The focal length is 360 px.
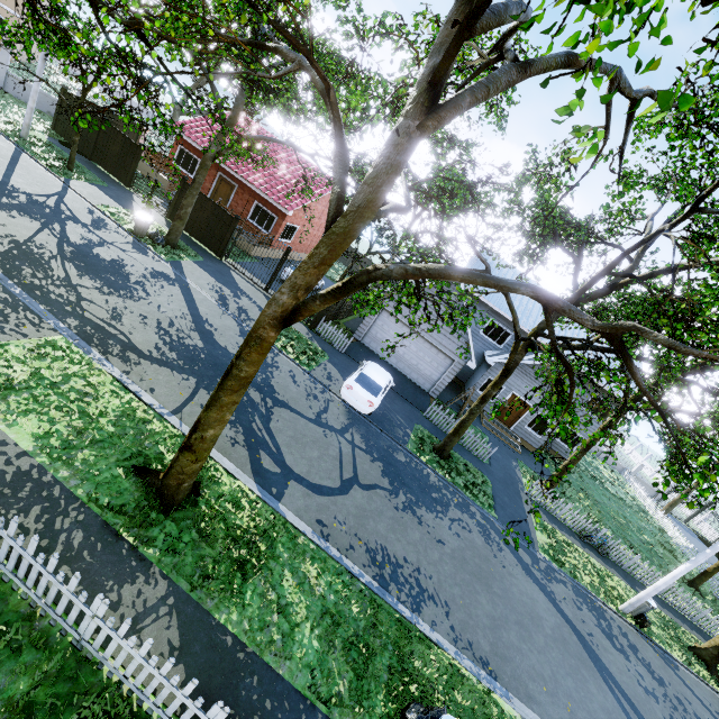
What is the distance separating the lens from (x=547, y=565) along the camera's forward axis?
14.4 metres

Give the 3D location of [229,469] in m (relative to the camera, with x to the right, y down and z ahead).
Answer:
(-3.26, 2.75, 9.03)

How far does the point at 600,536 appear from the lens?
19.5m

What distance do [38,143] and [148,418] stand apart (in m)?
19.6

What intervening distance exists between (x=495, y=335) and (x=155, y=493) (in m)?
24.5

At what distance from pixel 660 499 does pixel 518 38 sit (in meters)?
44.2

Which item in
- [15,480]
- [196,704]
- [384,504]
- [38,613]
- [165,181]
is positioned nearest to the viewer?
[196,704]

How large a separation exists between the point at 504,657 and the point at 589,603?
7.00 metres

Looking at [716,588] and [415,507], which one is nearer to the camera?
[415,507]

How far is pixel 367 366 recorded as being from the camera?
53.2 ft

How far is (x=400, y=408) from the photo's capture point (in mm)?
18172

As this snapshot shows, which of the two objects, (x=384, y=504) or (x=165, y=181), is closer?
(x=384, y=504)

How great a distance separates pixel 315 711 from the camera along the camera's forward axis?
233 inches

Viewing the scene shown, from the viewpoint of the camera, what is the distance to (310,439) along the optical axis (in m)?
12.0

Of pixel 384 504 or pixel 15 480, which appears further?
pixel 384 504

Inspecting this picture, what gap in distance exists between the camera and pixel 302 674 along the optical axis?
6.27 metres

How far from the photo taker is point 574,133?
278 cm

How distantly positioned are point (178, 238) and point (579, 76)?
62.2 feet

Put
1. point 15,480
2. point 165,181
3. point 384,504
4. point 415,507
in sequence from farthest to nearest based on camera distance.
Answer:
point 165,181
point 415,507
point 384,504
point 15,480

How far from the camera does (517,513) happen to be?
16281mm

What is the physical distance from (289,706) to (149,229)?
19560 millimetres

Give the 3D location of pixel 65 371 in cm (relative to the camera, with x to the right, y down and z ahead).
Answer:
(-698, 28, 855)

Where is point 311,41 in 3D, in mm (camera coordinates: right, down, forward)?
(-693, -4623, 5219)
